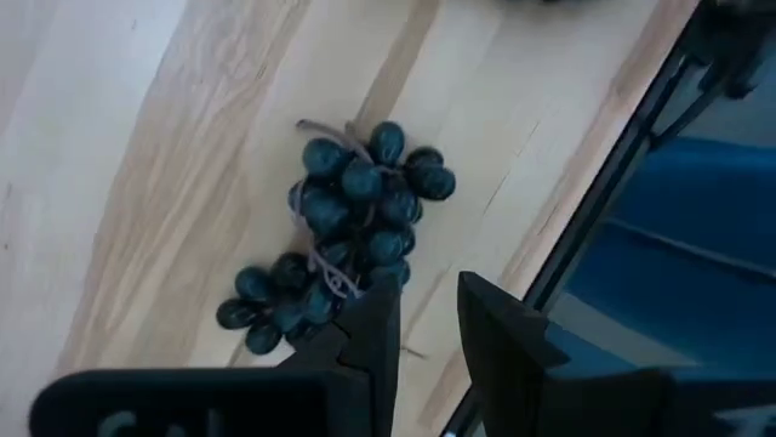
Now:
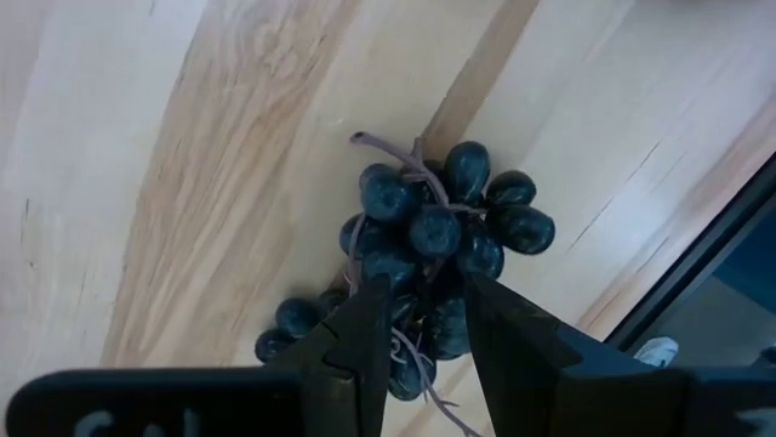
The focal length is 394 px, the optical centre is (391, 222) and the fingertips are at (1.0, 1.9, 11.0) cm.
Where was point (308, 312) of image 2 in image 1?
[265, 275]
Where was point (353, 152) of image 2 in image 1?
[298, 136]
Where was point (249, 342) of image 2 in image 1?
[212, 310]
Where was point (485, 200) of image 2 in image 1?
[403, 165]
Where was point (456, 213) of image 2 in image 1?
[380, 172]
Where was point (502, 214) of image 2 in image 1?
[416, 172]
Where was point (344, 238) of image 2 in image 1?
[290, 197]
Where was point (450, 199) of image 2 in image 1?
[374, 162]
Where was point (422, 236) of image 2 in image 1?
[351, 183]
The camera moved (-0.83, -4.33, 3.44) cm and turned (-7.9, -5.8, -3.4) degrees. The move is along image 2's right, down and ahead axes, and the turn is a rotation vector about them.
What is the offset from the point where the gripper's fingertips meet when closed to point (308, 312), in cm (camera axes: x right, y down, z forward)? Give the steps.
Same point in image 1: (265, 275)
Lens distortion: small
Corrected for the turn = (265, 275) rotated by (7.9, 5.8, 3.4) degrees = (307, 214)
Disparity in y = 214 - 312 = -98 px
Pixels from centre = 214 - 222 = -8 px
Depth = (focal length * move down - pixels from centre * move ahead) / disparity = (394 * (-4.33) - (-8) * 3.44) / (-98) = (-1706.02 - (-27.52)) / (-98) = -1678.5 / (-98) = 17.1 cm
Right of the camera = (x - centre x) * depth / focal length = (308 - 391) * 17.1 / 394 = -3.6 cm
Down from the camera = (y - centre y) * depth / focal length = (312 - 222) * 17.1 / 394 = 3.9 cm
From the fingertips = (right, down, depth) - fingertips = (-3.6, 3.9, 17.1) - (1.0, 1.9, 11.0) = (-4.6, 2.0, 6.1) cm
Between the fingers? no
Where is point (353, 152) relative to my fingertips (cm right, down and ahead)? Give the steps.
Same point in image 1: (298, 136)
Lens distortion: small
Corrected for the turn = (298, 136) rotated by (7.9, 5.8, 3.4) degrees = (343, 75)
Disparity in y = 75 - 152 = -77 px
Pixels from centre = 75 - 222 = -147 px
Depth = (focal length * move down - pixels from centre * move ahead) / disparity = (394 * (-4.33) - (-147) * 3.44) / (-77) = (-1706.02 - (-505.68)) / (-77) = -1200.34 / (-77) = 15.6 cm
Right of the camera = (x - centre x) * depth / focal length = (353 - 391) * 15.6 / 394 = -1.5 cm
Down from the camera = (y - centre y) * depth / focal length = (152 - 222) * 15.6 / 394 = -2.8 cm
From the fingertips = (right, down, depth) - fingertips = (-1.5, -2.8, 15.6) - (1.0, 1.9, 11.0) = (-2.5, -4.7, 4.6) cm
Between the fingers? no
